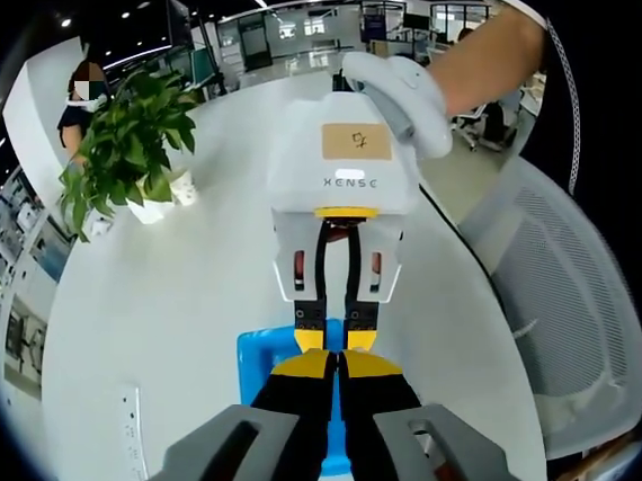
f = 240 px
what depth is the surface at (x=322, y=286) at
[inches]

6.2

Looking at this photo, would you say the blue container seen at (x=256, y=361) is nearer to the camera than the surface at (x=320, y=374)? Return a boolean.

False

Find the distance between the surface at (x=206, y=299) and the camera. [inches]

13.3

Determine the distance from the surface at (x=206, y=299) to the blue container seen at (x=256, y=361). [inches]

5.6

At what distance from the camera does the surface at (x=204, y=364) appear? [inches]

10.6

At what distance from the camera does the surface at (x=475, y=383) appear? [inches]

8.1

